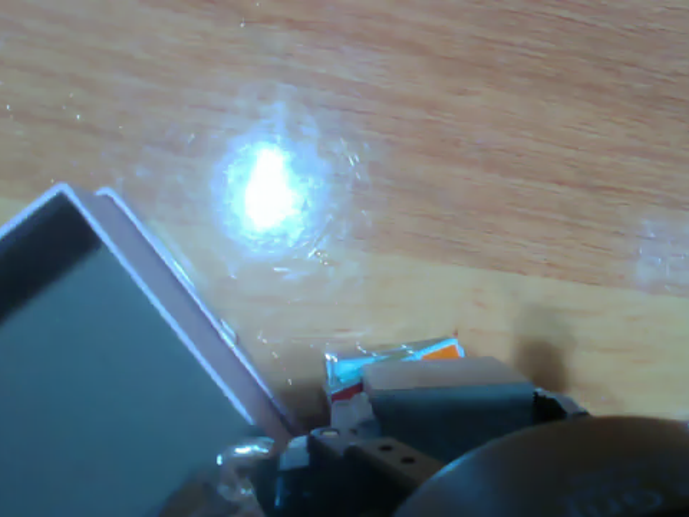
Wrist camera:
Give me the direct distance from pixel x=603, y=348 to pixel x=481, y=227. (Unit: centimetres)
8.9

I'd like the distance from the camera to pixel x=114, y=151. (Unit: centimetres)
31.3

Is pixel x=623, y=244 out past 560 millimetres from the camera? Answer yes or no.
no

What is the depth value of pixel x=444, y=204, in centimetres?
32.8

